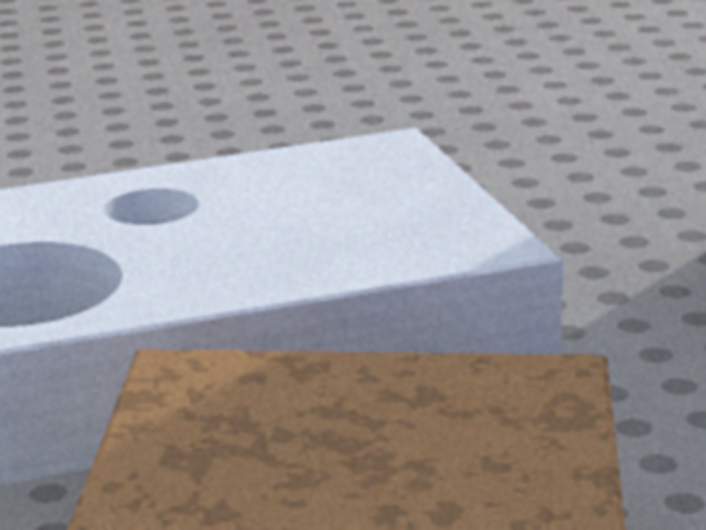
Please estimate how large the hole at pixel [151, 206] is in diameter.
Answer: approx. 1.5 centimeters
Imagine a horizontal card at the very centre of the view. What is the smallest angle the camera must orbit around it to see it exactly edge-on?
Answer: approx. 24 deg
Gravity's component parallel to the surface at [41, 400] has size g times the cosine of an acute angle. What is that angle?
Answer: approx. 0 deg
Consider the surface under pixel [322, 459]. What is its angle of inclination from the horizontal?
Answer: approx. 0 deg
